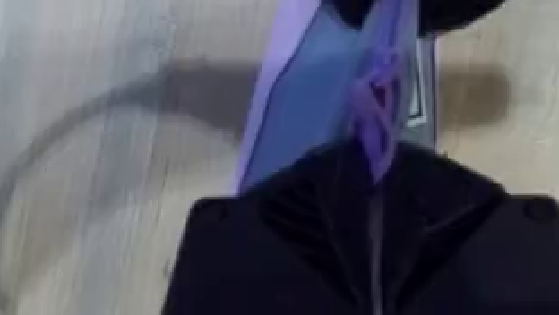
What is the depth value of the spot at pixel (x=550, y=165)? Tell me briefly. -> I'd estimate 30.3 cm.
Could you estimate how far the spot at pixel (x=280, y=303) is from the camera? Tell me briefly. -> About 12.9 cm.
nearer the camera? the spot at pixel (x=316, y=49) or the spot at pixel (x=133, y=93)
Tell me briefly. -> The closer one is the spot at pixel (x=316, y=49).
